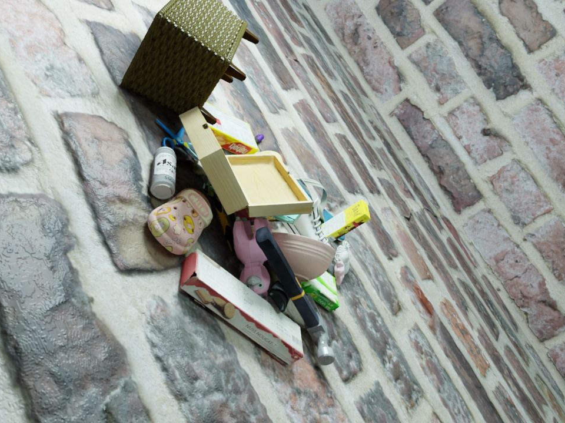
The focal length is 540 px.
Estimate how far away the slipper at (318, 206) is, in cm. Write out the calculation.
Edges: (315, 179), (315, 239)
Physical size parallel to the image plane ≈ 16.0 cm
Apparent size = 239 - 179 = 60 px
Distance = focal length · physical size / apparent size = 540 · 16.0 / 60 = 144.0 cm
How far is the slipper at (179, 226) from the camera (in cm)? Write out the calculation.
Edges: (205, 196), (159, 243)
Physical size parallel to the image plane ≈ 11.7 cm
Apparent size = √((205 - 159)² + (243 - 196)²) = 66 px
Distance = focal length · physical size / apparent size = 540 · 11.7 / 66 = 95.7 cm
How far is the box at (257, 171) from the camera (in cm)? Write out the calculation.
Edges: (195, 108), (273, 216)
Physical size parallel to the image plane ≈ 25.9 cm
Apparent size = √((273 - 195)² + (216 - 108)²) = 133 px
Distance = focal length · physical size / apparent size = 540 · 25.9 / 133 = 105.2 cm
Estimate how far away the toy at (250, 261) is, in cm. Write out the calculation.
Edges: (256, 218), (258, 294)
Physical size parallel to the image plane ≈ 14.9 cm
Apparent size = √((258 - 256)² + (294 - 218)²) = 76 px
Distance = focal length · physical size / apparent size = 540 · 14.9 / 76 = 105.9 cm
